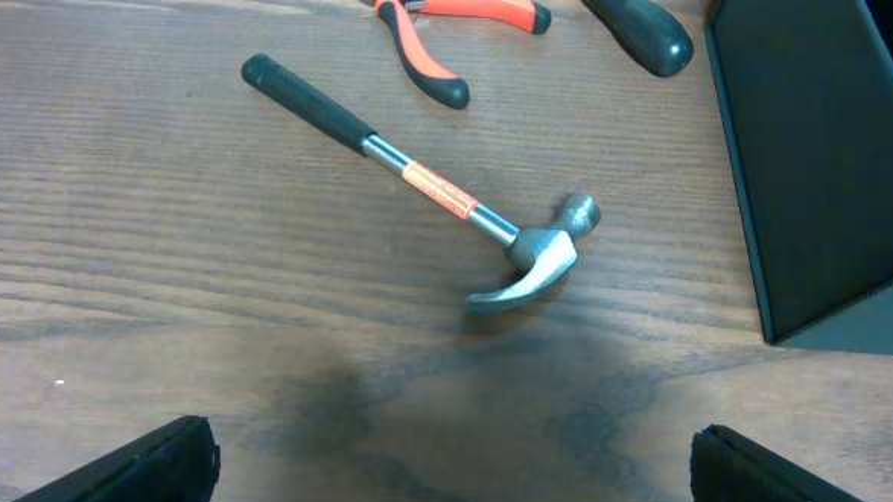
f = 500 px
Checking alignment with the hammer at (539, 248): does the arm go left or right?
Right.
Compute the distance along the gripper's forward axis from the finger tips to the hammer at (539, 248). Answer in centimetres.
9.7 centimetres.
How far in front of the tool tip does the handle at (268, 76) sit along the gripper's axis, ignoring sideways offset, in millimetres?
180 millimetres.
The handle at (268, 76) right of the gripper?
No.
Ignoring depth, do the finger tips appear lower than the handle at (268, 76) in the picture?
Yes.
